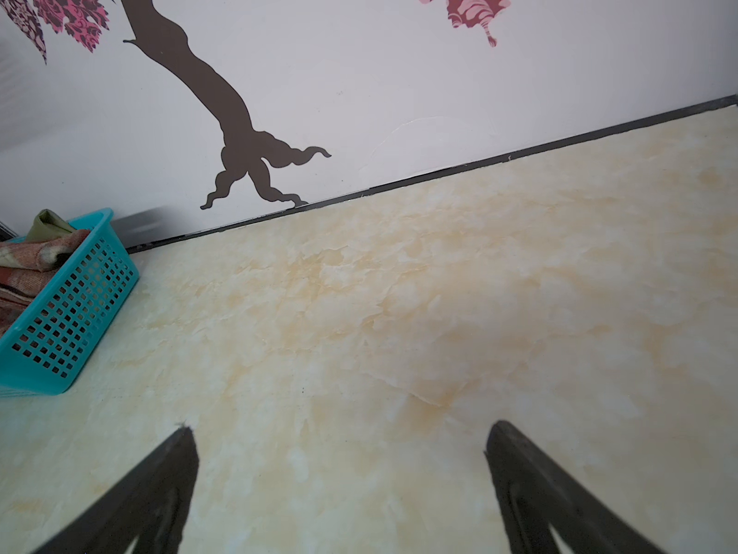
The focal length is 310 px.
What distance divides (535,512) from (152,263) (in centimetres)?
59.3

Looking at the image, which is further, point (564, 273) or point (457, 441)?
point (564, 273)

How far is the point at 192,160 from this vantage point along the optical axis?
0.465m

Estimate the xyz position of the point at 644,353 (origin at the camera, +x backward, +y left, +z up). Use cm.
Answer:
(-23.3, -18.7, -4.8)

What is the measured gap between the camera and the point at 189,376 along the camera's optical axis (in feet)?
1.097

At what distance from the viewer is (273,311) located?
1.171 ft

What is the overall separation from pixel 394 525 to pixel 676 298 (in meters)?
0.251

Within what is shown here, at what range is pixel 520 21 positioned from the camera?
34.4cm

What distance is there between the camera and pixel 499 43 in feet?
1.172

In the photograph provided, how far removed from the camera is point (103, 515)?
0.198ft

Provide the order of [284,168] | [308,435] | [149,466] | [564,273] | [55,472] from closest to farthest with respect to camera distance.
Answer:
1. [149,466]
2. [308,435]
3. [564,273]
4. [55,472]
5. [284,168]

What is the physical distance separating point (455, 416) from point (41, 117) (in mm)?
667

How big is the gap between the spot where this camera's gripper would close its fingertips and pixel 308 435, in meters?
0.187

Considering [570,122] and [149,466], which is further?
[570,122]

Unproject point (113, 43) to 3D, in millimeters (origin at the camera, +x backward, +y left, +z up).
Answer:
(-352, 323, 275)

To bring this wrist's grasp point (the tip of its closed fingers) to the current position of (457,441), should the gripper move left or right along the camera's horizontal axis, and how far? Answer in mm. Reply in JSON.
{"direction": "right", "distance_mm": 71}

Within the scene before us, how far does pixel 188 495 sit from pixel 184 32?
45.7 centimetres

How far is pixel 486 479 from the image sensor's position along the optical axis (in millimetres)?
213

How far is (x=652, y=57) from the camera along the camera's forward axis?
363 mm

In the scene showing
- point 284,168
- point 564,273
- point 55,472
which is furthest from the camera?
point 284,168

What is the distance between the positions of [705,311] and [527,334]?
11.1 centimetres

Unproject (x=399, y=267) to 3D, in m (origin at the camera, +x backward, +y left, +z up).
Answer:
(-0.341, -0.031, 0.011)

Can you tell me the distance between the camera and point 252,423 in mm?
281

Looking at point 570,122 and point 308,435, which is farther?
point 570,122

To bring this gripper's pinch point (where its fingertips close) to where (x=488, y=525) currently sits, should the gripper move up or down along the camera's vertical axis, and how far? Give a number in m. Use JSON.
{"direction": "down", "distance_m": 0.093}

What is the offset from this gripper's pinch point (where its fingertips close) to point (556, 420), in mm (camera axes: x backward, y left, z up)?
(-127, -133, -42)

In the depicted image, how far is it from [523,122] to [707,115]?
0.166 metres
